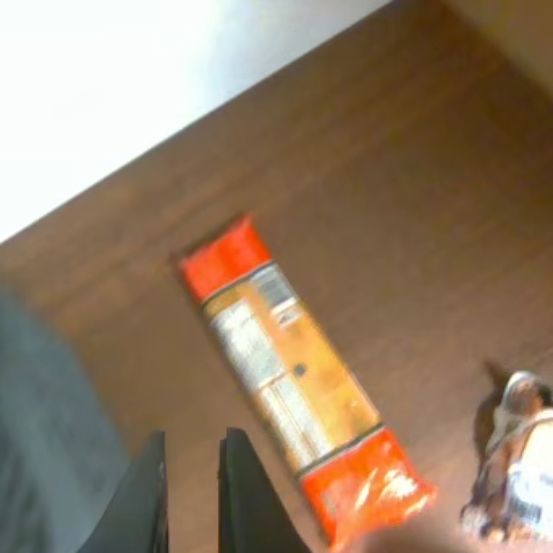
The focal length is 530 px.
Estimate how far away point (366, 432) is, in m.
0.45
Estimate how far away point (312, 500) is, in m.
0.45
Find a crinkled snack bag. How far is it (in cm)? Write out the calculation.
Location: (366, 492)
Endpoints: (203, 244), (387, 524)
Size in pixels = √((387 - 203)² + (524 - 244)²) = 335 px
Physical size ≈ 30.0 cm
Distance from the camera = focal length · physical size / size in pixels = 530 · 30.0 / 335 = 47.5 cm
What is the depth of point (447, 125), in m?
0.57
